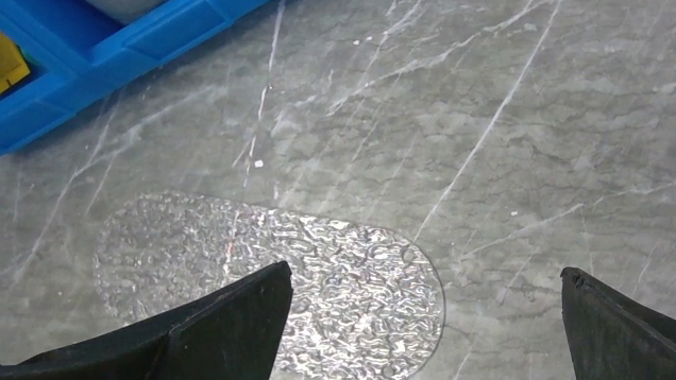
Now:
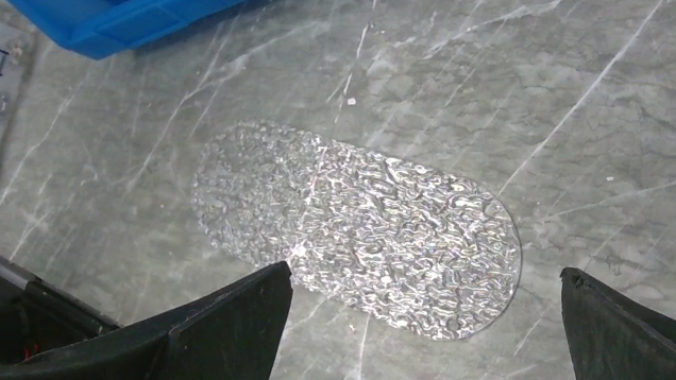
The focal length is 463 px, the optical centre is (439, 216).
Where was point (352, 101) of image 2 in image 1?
[259, 163]
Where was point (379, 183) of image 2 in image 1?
[297, 242]
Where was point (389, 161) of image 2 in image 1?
[304, 220]
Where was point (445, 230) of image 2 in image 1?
[368, 281]
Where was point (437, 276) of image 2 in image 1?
[366, 327]
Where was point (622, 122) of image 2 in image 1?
[517, 160]
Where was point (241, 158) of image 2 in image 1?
[147, 232]
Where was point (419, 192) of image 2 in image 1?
[338, 247]
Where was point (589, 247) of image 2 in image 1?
[504, 279]
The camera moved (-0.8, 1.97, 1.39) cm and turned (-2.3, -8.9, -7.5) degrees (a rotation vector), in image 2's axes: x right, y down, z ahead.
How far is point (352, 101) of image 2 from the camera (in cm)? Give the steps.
Same point in image 1: (259, 163)
Lens distortion: small
Without the rotation = (259, 163) rotated by (2.3, 8.9, 7.5) degrees = (346, 129)
Shift in y = 129 - 101 = 28 px
Pixels from centre = 129 - 216 = -87 px
Depth = (focal length × move down - pixels from centre × move ahead) / shift = (463 × 1.97 - (-87) × 1.39) / 28 = (912.11 - (-120.93)) / 28 = 1033.04 / 28 = 36.9 cm
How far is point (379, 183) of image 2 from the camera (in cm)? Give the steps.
Same point in image 1: (297, 242)
Lens distortion: small
Without the rotation = (297, 242) rotated by (2.3, 8.9, 7.5) degrees = (372, 209)
Shift in y = 209 - 183 = 26 px
Pixels from centre = 209 - 216 = -7 px
Depth = (focal length × move down - pixels from centre × move ahead) / shift = (463 × 1.97 - (-7) × 1.39) / 26 = (912.11 - (-9.73)) / 26 = 921.84 / 26 = 35.5 cm
